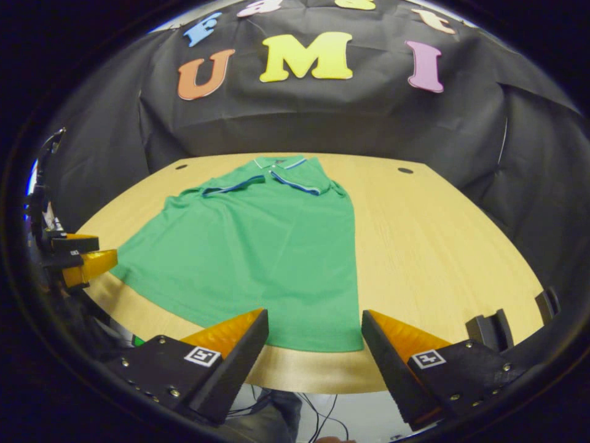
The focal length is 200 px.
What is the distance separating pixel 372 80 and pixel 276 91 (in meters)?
0.365

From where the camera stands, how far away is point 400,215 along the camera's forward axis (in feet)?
1.092

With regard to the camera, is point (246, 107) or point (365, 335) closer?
point (365, 335)

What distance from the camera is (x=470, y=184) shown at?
619 millimetres

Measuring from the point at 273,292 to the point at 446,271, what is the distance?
0.234 metres

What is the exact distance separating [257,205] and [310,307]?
0.249m

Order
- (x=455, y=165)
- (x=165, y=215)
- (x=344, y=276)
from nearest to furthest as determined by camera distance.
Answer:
(x=344, y=276) → (x=165, y=215) → (x=455, y=165)

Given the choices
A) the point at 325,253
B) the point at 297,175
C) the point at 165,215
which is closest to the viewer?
the point at 325,253

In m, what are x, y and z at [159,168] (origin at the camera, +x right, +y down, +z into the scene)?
(-0.691, -0.299, 0.787)

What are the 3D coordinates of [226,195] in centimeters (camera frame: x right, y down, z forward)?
(-14.9, -6.2, 40.7)

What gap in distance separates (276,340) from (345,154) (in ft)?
2.355

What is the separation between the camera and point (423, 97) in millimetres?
486

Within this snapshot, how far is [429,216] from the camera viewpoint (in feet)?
1.060

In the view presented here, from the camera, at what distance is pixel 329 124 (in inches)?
25.78

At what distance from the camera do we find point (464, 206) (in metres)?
0.349

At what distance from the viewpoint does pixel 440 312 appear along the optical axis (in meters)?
0.156

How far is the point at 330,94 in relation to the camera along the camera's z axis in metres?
0.578

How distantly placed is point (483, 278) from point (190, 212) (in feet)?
1.756

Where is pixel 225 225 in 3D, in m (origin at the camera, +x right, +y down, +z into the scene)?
(-0.116, 0.007, 0.315)

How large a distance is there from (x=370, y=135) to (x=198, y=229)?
68.0cm

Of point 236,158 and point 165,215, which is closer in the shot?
point 165,215

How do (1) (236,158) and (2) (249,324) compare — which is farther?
(1) (236,158)

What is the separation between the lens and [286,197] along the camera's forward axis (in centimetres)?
39.9
